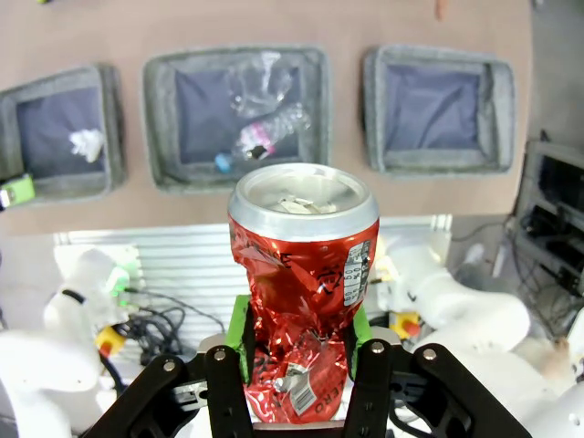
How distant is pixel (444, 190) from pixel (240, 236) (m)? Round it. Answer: 0.63 m
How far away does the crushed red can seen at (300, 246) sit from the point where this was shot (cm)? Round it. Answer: 10 cm
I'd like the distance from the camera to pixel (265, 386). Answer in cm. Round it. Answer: 13 cm
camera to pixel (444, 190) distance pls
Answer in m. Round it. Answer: 0.64 m
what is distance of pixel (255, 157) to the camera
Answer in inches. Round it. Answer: 21 in
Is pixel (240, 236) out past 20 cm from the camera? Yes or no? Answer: No
